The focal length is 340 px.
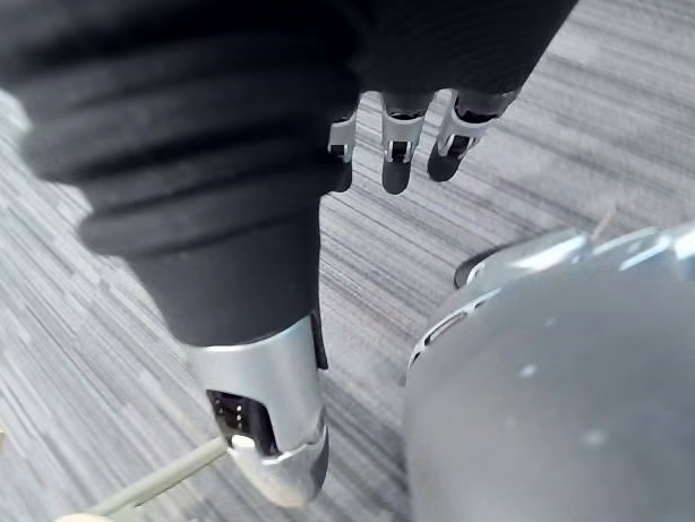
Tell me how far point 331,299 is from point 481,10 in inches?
25.10

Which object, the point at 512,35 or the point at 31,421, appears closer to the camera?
the point at 512,35

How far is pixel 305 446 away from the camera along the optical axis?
69 millimetres

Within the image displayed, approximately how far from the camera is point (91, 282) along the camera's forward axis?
993 millimetres

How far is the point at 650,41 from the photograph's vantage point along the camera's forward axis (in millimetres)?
521

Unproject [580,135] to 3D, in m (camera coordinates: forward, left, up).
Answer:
(0.545, -0.359, 0.194)

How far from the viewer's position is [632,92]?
526mm

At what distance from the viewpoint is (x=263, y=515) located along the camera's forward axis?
2.254 feet

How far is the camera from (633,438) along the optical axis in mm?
83

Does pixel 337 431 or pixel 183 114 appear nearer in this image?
pixel 183 114

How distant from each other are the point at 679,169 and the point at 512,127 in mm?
237

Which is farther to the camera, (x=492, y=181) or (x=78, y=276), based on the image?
(x=78, y=276)

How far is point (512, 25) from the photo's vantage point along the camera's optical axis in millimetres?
58

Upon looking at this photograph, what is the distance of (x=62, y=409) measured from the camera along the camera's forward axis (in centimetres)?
98.9

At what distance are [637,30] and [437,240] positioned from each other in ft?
1.401

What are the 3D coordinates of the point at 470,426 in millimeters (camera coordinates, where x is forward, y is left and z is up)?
(105, -38, -51)

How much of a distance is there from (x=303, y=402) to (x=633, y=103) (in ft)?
2.240

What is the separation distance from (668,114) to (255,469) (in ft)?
2.300

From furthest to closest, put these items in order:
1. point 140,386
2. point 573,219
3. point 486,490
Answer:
point 140,386 > point 573,219 > point 486,490

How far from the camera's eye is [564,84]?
56.0 cm

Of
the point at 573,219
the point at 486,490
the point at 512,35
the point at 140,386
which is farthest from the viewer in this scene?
the point at 140,386

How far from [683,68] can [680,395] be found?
65.6 cm

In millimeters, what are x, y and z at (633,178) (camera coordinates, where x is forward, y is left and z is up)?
(516, -421, 121)
